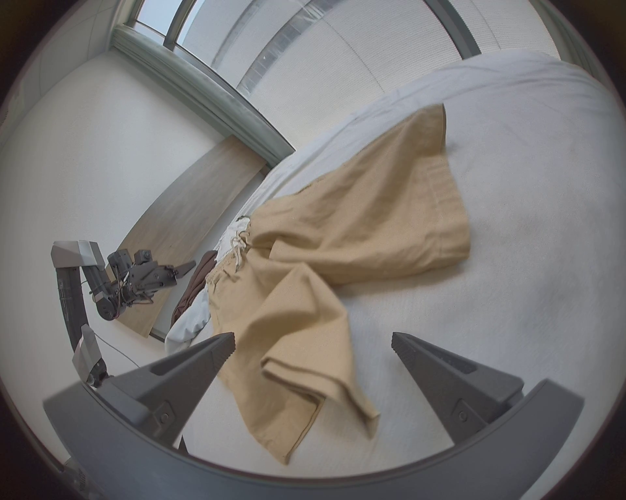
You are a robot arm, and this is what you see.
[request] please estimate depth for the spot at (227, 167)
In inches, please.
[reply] 43 in
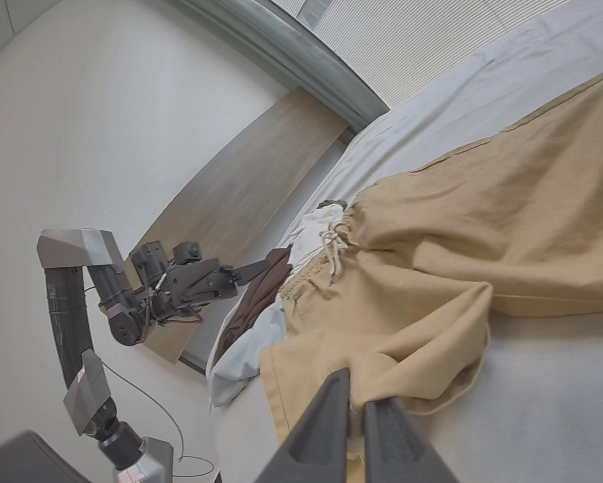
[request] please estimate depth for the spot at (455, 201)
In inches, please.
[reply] 7 in
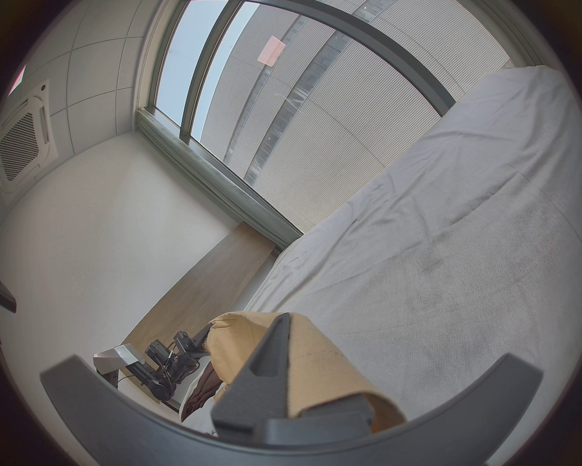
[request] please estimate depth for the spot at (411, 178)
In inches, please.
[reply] 16 in
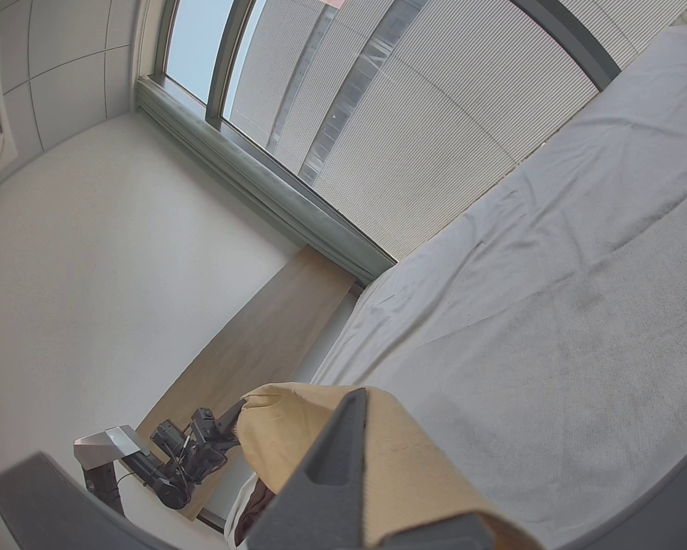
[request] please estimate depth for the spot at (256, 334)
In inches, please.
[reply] 44 in
